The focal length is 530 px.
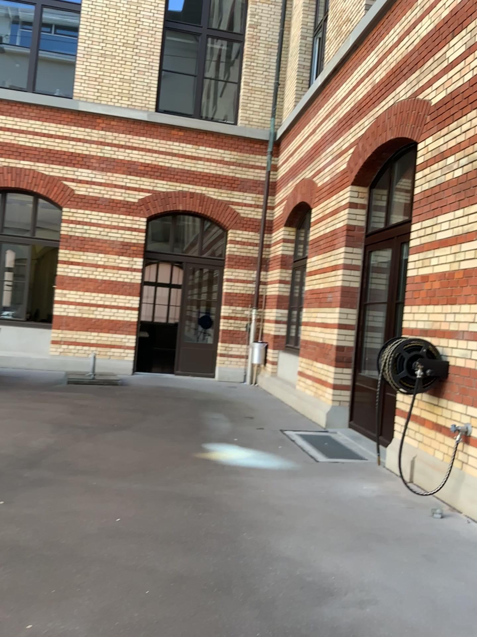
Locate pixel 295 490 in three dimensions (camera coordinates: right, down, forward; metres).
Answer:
(0.44, 1.36, 4.18)

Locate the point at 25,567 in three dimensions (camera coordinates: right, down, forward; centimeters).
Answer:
(-110, 128, 272)

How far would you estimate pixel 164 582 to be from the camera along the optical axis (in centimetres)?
265

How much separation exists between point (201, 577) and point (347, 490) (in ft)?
6.10

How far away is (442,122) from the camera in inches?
186

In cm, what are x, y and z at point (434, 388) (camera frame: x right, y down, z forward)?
(166, 61, 453)

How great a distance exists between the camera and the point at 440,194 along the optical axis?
4.63 m

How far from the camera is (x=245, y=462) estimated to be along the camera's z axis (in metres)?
4.87

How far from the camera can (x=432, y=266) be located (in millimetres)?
4648

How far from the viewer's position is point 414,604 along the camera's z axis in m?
2.59

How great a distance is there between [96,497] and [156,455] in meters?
1.15

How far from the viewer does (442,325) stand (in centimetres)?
450

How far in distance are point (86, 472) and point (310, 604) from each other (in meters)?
2.31

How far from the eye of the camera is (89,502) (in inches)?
143

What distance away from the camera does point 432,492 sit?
4230 millimetres

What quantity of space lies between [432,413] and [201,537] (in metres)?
2.35

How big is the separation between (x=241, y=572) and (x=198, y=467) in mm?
1844
